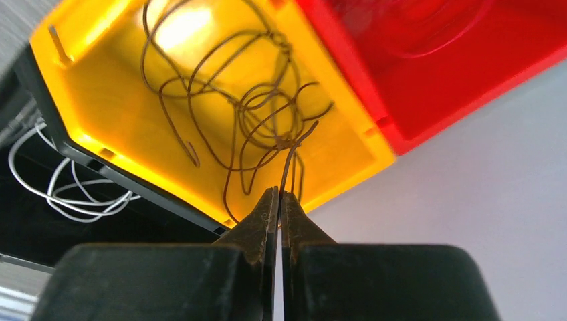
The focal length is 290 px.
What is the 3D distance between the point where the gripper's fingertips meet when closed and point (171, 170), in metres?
0.07

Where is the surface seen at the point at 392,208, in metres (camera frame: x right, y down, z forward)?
(0.092, 0.041, 0.249)

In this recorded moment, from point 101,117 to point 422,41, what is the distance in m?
0.22

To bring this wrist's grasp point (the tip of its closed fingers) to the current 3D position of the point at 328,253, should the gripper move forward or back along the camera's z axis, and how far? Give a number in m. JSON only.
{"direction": "back", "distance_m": 0.116}

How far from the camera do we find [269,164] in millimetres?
238

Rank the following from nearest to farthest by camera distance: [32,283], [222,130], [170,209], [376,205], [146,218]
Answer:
1. [170,209]
2. [222,130]
3. [376,205]
4. [146,218]
5. [32,283]

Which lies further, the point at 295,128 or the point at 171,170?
the point at 295,128

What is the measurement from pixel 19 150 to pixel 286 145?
8.19 inches

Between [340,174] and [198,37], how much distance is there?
5.17 inches

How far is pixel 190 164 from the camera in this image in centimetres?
19.2

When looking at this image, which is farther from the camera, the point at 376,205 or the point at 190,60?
the point at 376,205

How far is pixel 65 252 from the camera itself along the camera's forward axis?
0.22 m

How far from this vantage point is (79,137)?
0.14m

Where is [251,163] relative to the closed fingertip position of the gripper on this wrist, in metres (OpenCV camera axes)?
(-0.026, -0.015, 0.094)

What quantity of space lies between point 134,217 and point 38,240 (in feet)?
0.25

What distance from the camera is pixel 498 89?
16.4 cm

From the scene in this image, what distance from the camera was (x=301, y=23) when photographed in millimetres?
122

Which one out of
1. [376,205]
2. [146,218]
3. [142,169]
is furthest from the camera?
[146,218]

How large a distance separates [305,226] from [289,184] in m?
0.12

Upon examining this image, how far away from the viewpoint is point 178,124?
203 millimetres

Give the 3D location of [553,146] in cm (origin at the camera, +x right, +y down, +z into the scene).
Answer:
(20.0, -1.1, 21.4)

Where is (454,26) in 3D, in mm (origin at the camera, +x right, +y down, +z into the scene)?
(117, -93, 197)

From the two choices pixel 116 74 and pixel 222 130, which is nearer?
pixel 116 74

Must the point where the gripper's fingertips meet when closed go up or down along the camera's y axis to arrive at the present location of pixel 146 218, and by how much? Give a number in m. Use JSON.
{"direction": "down", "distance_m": 0.040}

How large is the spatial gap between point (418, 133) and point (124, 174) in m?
0.17

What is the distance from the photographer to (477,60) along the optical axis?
17.5 cm

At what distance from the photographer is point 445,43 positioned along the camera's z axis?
197mm
